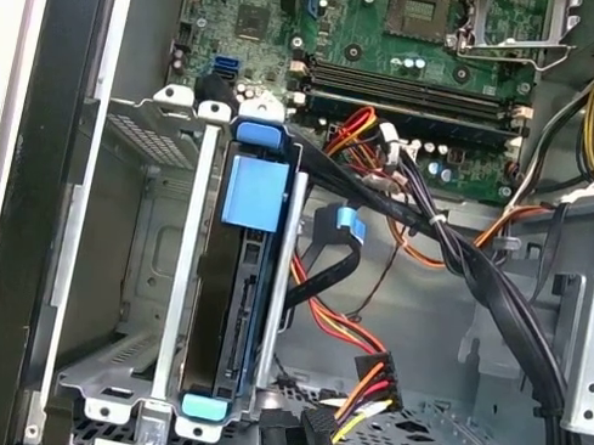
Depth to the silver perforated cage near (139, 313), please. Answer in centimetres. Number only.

33

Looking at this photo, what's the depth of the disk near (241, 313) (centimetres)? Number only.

19

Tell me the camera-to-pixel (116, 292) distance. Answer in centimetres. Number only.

30

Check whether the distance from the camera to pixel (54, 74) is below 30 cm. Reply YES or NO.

YES

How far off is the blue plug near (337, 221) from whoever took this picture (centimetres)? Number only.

17

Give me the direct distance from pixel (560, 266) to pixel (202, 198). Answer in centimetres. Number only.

20

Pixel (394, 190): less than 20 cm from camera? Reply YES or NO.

NO

